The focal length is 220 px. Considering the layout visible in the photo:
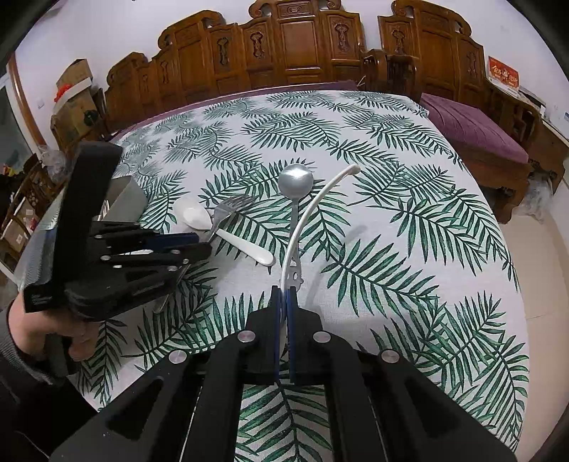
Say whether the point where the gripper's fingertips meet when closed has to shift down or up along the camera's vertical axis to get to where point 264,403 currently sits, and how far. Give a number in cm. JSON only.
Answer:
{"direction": "down", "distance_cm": 8.6}

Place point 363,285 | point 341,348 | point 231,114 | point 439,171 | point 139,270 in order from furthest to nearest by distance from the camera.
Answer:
point 231,114, point 439,171, point 363,285, point 139,270, point 341,348

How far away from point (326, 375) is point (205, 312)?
0.146 metres

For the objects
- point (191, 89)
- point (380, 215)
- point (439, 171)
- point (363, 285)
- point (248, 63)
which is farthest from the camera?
point (191, 89)

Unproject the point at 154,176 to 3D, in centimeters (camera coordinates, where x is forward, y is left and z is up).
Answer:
(36.4, 25.2, 12.5)

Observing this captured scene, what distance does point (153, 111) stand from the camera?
4.101 ft

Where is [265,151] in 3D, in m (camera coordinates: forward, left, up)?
(0.334, 0.029, 0.143)

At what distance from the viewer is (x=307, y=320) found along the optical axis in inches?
3.69

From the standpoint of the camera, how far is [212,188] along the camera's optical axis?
295 mm

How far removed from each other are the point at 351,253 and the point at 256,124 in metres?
0.356

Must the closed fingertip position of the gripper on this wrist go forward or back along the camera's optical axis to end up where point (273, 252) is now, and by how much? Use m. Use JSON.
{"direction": "forward", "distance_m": 0.084}

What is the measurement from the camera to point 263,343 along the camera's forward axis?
8.0 cm

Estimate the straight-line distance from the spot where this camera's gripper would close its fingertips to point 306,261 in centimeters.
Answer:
7.7

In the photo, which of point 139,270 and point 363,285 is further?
point 363,285

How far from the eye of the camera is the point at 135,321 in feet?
0.605

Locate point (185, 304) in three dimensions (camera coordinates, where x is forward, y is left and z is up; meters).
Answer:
(0.191, 0.095, -0.063)

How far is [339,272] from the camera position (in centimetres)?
19.0

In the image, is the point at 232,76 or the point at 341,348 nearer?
the point at 341,348

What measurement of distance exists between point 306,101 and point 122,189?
0.464 meters

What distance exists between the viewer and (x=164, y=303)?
7.57 inches

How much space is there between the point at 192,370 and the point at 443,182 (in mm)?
336

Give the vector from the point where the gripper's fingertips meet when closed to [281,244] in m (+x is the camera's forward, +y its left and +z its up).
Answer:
(0.088, 0.003, 0.032)

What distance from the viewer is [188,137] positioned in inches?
17.89

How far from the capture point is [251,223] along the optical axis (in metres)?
0.241

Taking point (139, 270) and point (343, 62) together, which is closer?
point (139, 270)

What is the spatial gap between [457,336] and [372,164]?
0.788 ft
